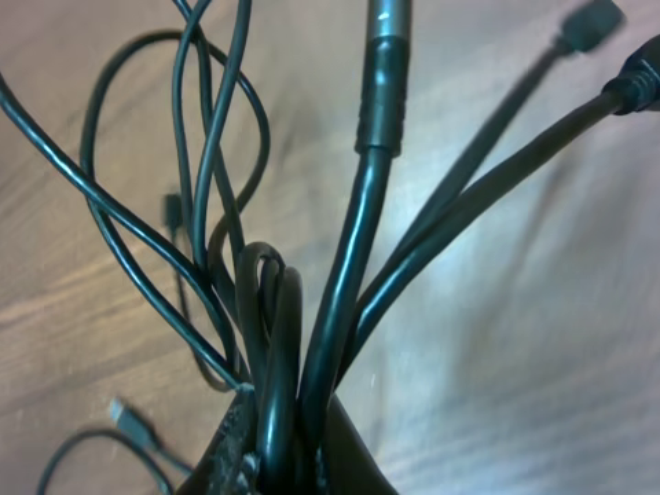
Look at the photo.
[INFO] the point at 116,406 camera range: 307 millimeters
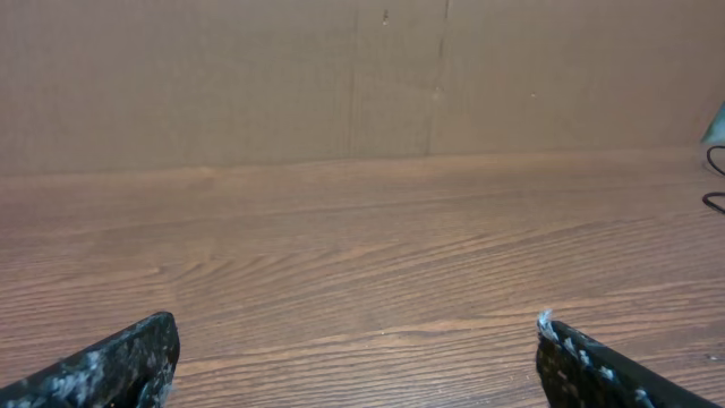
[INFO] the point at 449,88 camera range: 629 millimeters
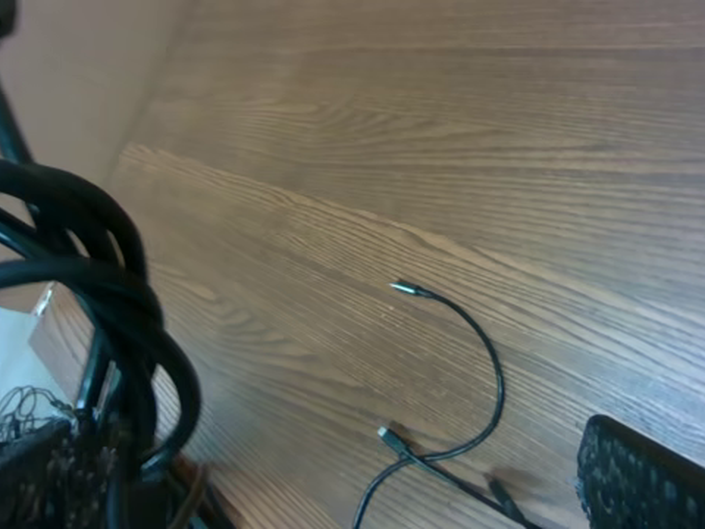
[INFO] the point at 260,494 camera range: 492 millimeters
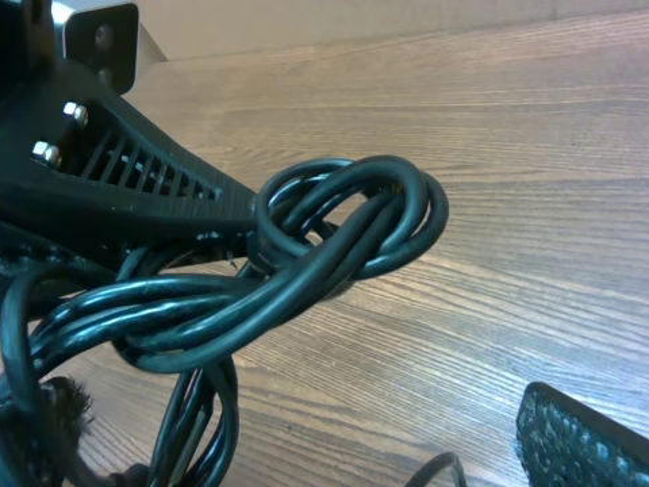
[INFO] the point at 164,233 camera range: 122 millimeters
